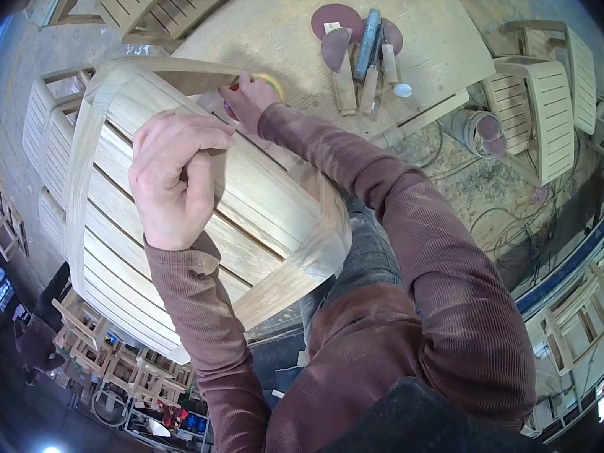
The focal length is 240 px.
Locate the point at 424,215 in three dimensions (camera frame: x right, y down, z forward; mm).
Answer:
(112, -10, 196)

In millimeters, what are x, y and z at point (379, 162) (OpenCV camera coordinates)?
(85, -70, 243)

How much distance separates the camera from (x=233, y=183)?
0.174 m

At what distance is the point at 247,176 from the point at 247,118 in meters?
0.204

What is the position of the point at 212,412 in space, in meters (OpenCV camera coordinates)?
(-0.111, 0.233, 0.210)

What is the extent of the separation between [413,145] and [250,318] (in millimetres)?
1059

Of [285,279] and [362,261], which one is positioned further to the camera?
[362,261]

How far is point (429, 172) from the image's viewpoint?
1061 mm

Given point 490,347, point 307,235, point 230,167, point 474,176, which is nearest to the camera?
point 490,347

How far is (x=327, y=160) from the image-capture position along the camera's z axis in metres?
0.278

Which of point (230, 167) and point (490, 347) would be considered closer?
point (490, 347)

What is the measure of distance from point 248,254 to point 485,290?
0.645ft

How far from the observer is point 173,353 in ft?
1.227

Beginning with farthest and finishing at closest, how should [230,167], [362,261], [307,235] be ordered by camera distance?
[362,261] > [307,235] > [230,167]

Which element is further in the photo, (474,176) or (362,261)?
(474,176)

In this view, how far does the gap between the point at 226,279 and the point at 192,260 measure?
62mm

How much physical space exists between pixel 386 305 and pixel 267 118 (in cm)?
35.7

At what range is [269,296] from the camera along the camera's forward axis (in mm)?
237

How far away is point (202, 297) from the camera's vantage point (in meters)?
0.200

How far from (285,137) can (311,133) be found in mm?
39

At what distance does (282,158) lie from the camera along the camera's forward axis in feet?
1.611

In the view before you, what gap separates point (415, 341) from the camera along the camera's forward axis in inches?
6.70

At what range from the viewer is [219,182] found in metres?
0.172
